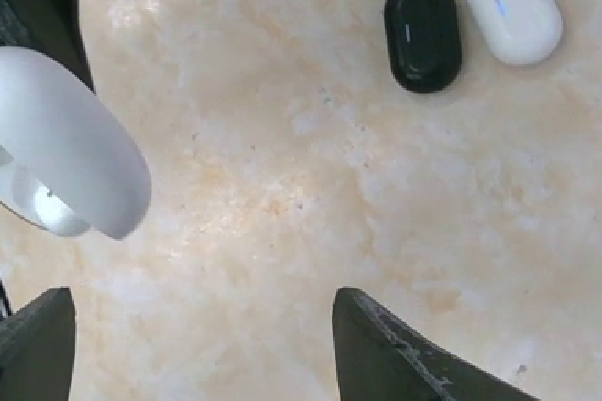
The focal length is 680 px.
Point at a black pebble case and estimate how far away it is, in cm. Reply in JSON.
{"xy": [422, 30], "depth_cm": 38.1}
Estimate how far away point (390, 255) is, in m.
0.409
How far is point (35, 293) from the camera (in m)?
0.485
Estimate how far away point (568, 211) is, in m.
0.379
